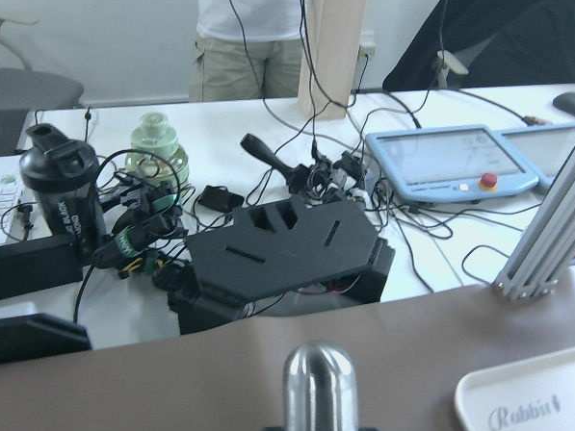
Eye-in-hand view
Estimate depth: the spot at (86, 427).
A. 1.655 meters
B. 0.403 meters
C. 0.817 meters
B
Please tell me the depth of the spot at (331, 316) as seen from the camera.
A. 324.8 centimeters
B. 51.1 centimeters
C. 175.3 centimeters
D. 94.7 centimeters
B
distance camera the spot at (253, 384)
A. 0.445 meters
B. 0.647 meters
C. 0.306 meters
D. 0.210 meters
A
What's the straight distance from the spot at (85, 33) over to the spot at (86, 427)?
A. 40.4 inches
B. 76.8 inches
B
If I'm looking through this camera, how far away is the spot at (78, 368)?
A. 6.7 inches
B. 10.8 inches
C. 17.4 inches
C
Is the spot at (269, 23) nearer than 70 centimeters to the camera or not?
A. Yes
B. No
B
